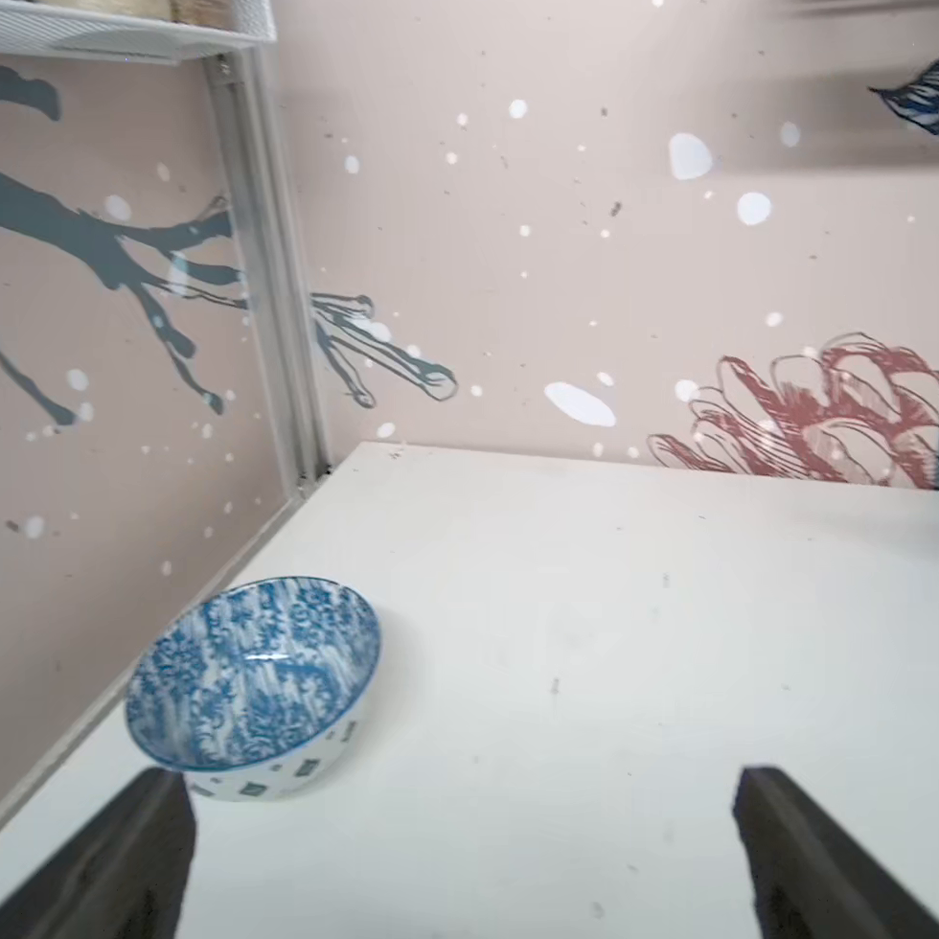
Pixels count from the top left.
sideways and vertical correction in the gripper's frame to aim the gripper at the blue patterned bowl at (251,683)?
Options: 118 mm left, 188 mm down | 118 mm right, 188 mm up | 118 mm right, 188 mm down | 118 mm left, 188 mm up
118 mm left, 188 mm down
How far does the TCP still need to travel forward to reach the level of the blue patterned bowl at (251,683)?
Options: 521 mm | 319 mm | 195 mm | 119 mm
195 mm
